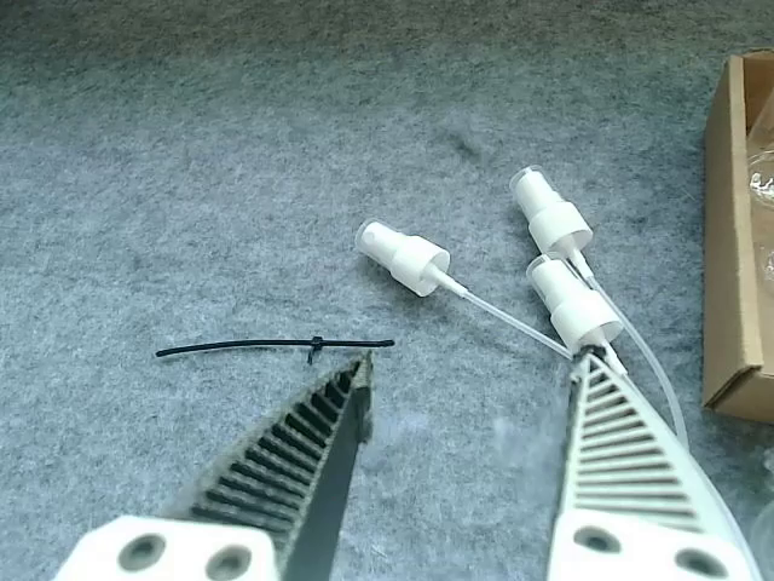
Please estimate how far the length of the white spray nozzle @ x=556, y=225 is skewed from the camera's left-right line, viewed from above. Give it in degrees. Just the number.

66

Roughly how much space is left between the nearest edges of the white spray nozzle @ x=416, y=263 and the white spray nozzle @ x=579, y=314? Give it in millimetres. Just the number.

27

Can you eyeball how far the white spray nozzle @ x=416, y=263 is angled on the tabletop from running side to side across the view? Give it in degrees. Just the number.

35

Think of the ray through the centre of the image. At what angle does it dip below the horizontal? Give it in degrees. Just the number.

58

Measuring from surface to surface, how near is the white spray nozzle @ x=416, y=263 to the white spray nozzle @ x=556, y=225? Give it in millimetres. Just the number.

36

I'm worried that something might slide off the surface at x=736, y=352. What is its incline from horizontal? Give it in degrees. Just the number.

88

